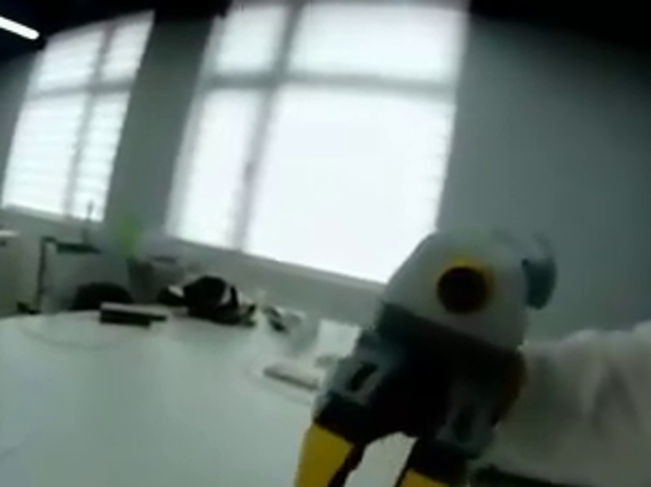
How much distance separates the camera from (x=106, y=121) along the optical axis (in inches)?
124.77

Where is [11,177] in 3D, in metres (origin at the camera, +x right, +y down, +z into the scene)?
(-2.954, -0.710, 3.556)

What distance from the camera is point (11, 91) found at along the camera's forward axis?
3672mm

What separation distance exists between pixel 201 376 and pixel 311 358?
1.343 ft

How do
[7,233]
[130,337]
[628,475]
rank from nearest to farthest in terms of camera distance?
1. [628,475]
2. [130,337]
3. [7,233]

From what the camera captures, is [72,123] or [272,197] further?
[72,123]

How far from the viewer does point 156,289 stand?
184.0cm

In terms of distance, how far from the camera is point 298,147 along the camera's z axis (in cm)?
265.5

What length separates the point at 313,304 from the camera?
2573 mm

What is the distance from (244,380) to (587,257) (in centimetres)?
187.9

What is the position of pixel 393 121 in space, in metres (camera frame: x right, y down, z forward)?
(0.371, -0.688, 2.481)

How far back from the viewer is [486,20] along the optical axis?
2.310m

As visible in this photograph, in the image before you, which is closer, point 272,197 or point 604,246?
point 604,246

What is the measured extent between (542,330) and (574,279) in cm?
32.0

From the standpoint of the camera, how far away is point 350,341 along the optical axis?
5.433 ft

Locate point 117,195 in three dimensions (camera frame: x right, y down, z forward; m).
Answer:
(-1.510, -0.383, 3.079)

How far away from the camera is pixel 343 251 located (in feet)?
8.321

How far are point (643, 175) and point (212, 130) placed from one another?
101.21 inches

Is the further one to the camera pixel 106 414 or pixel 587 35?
pixel 587 35

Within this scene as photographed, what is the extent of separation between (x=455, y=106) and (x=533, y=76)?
48.0 cm

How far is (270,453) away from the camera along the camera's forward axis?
67.6 cm

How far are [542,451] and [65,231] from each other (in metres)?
3.710

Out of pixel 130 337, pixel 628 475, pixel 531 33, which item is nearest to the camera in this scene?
pixel 628 475
